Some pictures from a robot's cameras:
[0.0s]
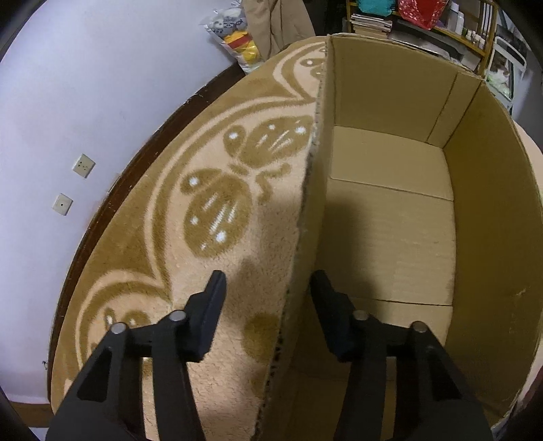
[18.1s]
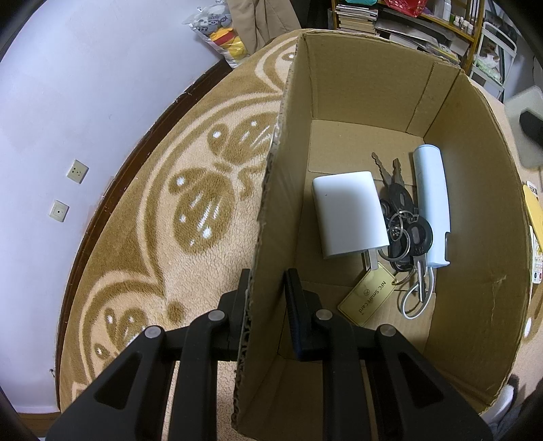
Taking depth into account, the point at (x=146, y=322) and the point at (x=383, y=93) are 0.336m apart.
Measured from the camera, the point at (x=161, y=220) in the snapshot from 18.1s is 0.225m away.
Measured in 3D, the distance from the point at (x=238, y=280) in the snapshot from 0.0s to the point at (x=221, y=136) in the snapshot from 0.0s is 0.181m.
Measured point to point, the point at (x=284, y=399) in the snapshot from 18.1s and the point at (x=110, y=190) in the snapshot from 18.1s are 1.068m apart.
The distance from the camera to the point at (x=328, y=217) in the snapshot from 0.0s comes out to 0.170m.
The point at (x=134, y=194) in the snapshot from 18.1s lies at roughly 0.254m from the camera.
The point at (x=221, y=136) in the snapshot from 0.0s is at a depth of 0.250m.
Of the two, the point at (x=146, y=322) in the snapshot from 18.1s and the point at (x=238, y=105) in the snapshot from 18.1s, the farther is the point at (x=238, y=105) in the snapshot from 18.1s.
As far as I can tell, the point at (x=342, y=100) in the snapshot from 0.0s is 0.163m from the camera.
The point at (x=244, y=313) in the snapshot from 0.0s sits 0.161m from the camera.
